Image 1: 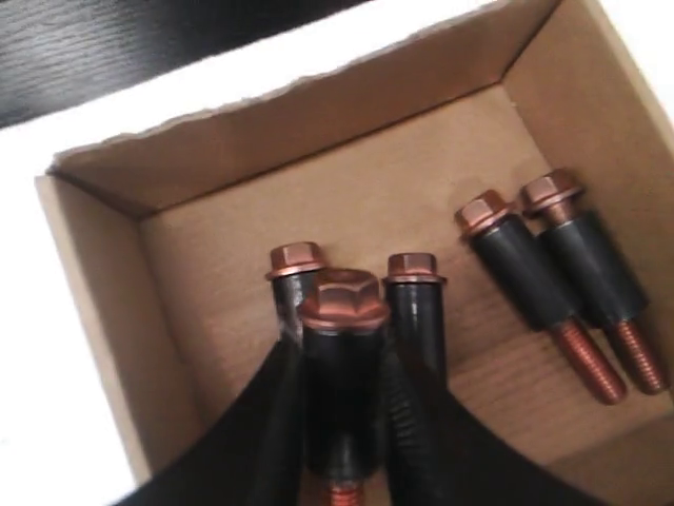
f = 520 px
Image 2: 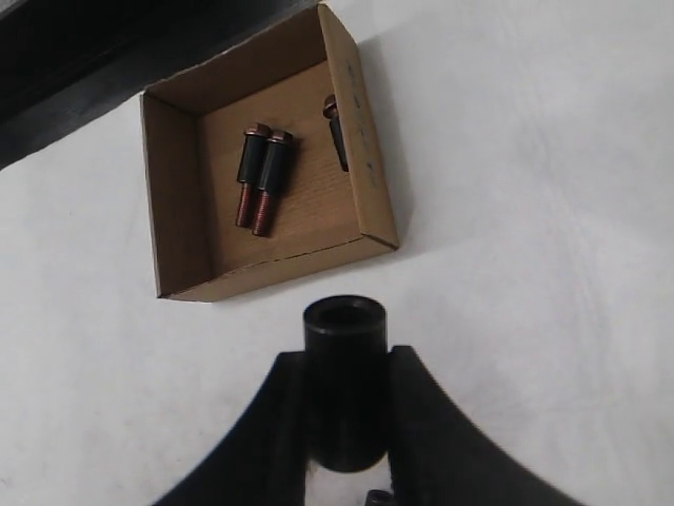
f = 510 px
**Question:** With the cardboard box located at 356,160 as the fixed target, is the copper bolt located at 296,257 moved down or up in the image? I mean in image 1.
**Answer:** up

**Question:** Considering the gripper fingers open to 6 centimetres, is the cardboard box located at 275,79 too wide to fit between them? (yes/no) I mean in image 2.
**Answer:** yes

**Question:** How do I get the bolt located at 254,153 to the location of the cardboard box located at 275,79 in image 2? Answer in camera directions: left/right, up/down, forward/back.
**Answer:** 1.2 centimetres to the right / 5.5 centimetres up / 1.9 centimetres forward

